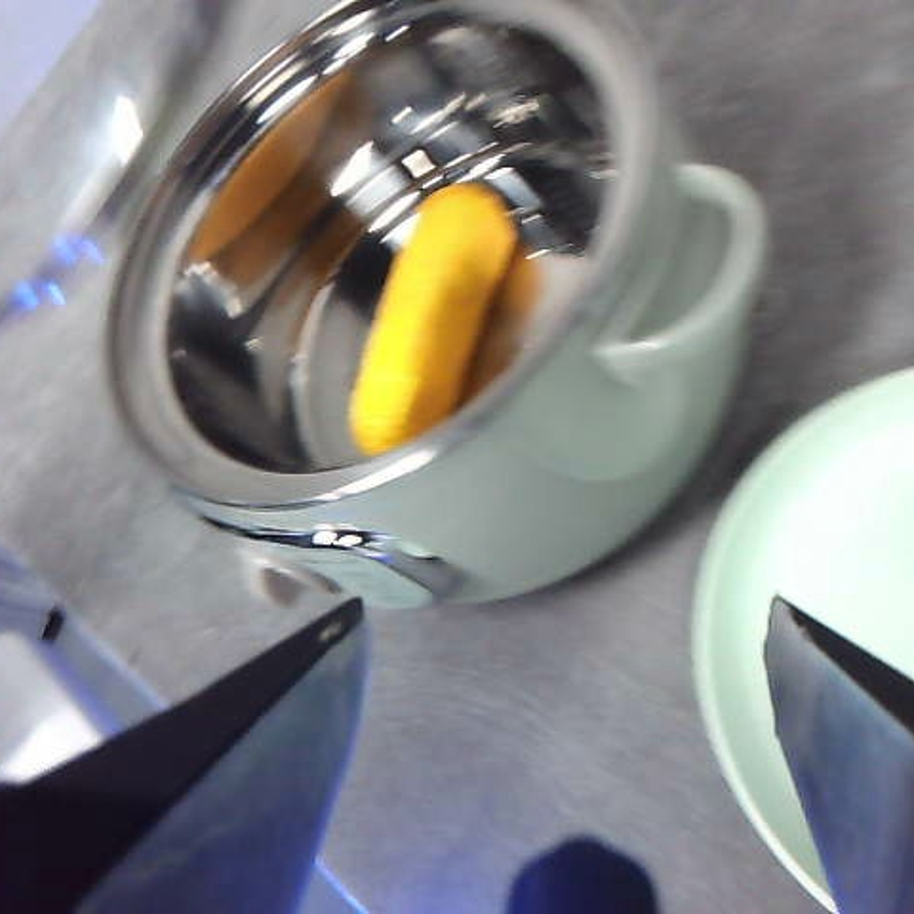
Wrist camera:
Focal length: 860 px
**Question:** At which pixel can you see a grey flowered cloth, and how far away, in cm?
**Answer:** Not found

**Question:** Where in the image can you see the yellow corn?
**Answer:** [431, 313]

